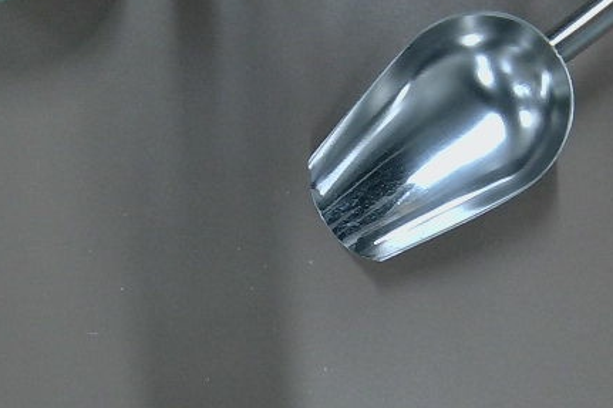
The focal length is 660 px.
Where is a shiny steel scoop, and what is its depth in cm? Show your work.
Pixel: (447, 131)
Edge pixels: (437, 22), (566, 138)
Apparent size = sqrt((566 - 437)^2 + (138 - 22)^2) = 173 px
True size ≈ 8.9 cm
Depth = focal length * true size / apparent size = 660 * 8.9 / 173 = 34.0 cm
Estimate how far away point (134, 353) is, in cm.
39.6
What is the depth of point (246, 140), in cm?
38.7
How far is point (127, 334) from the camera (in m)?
0.396
